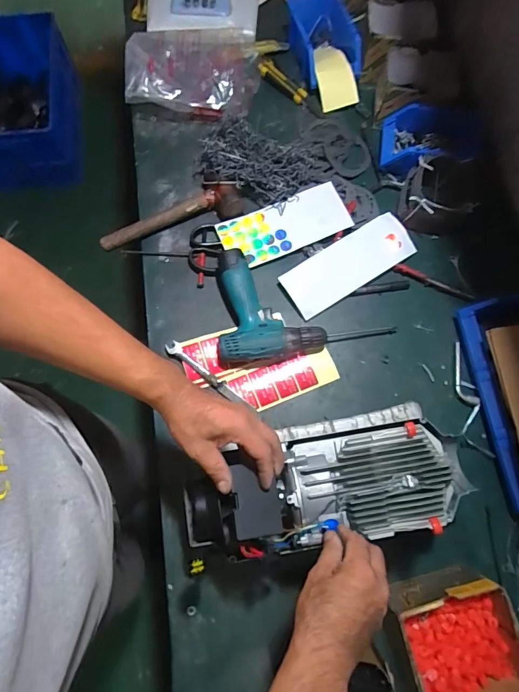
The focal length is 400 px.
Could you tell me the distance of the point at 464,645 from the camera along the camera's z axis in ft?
1.812

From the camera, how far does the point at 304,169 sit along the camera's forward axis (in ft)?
2.546

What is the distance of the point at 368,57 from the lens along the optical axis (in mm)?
822

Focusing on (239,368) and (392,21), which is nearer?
(239,368)

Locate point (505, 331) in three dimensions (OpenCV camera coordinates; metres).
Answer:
(0.398, -0.023, 0.642)

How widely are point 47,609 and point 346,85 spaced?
96.2 centimetres

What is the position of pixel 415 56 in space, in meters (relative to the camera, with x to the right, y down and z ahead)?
(0.312, -0.578, 0.793)

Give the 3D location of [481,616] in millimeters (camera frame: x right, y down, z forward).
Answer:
(310, 378, 554)

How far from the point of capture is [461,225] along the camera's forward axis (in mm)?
778

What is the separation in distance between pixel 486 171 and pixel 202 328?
60.7 centimetres

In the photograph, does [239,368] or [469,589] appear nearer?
[469,589]

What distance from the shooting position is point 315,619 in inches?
14.33

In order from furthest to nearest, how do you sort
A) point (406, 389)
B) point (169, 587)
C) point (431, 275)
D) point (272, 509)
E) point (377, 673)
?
1. point (431, 275)
2. point (406, 389)
3. point (169, 587)
4. point (377, 673)
5. point (272, 509)

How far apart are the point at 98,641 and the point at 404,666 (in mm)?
1044

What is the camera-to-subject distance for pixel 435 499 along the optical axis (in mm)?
482

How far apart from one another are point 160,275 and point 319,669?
631 millimetres

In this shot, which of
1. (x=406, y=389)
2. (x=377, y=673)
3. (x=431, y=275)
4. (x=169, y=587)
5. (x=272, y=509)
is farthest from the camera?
(x=431, y=275)

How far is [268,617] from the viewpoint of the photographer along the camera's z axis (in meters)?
0.600

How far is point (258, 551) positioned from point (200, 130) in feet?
2.632

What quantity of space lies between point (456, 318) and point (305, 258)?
0.301 m

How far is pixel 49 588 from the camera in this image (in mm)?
279

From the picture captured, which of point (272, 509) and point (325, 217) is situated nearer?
point (272, 509)

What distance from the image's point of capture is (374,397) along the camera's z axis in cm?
69.9
